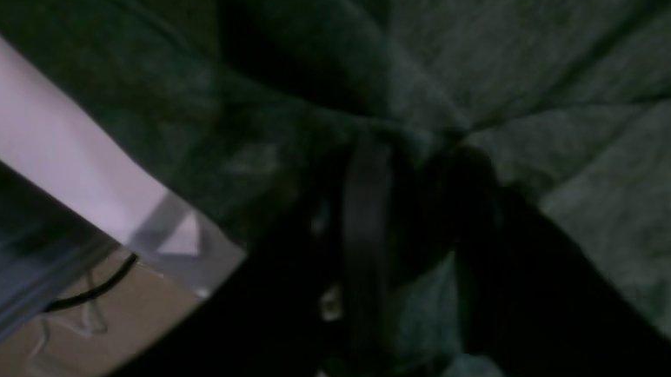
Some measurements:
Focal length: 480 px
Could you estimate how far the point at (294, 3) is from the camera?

Around 11.3cm.

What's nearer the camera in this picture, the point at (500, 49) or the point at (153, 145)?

The point at (500, 49) is closer to the camera.

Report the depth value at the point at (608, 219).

11.4cm, roughly.

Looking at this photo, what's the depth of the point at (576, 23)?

Maybe 10.1cm.

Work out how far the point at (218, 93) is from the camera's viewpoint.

I'd say 11.9cm.

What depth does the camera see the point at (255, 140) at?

Depth: 12.1cm.

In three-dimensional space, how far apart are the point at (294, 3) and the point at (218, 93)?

Approximately 2.7cm.

